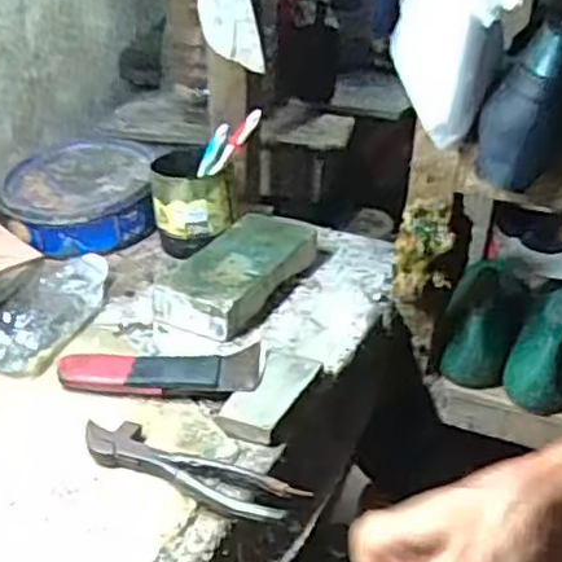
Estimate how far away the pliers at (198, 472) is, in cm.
59.0
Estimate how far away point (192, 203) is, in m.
0.825
